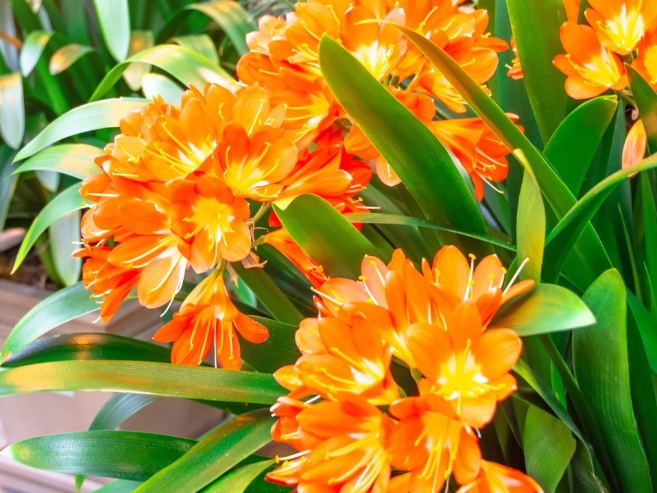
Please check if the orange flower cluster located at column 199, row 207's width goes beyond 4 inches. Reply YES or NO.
YES
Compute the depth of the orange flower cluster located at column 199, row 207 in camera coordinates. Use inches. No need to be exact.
approx. 30 inches
